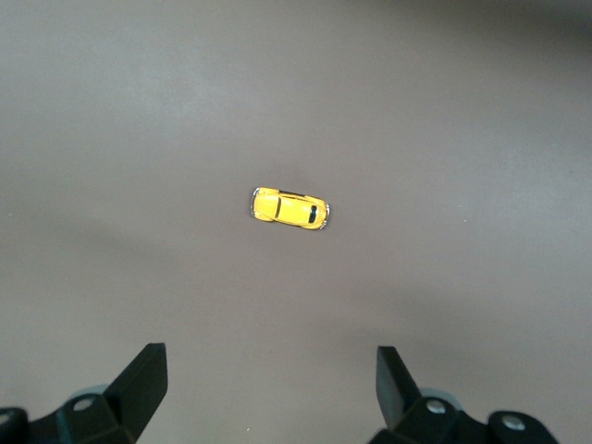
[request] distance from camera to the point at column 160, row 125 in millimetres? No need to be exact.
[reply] 526 millimetres
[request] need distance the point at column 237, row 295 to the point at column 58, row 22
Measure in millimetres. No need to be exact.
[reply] 477 millimetres
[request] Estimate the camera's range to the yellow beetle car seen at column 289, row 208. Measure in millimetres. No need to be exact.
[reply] 496 millimetres
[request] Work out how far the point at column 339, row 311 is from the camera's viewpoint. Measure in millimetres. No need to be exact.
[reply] 548 millimetres
